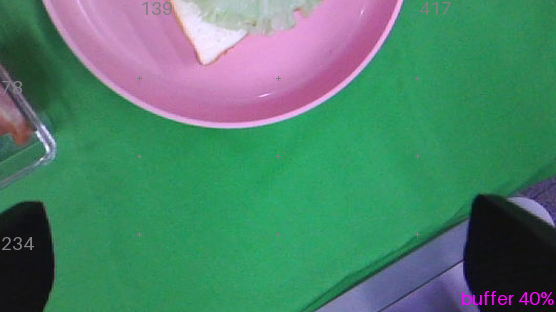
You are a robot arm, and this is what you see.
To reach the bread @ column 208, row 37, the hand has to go left.
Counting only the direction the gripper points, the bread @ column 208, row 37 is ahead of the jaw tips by 19 cm.
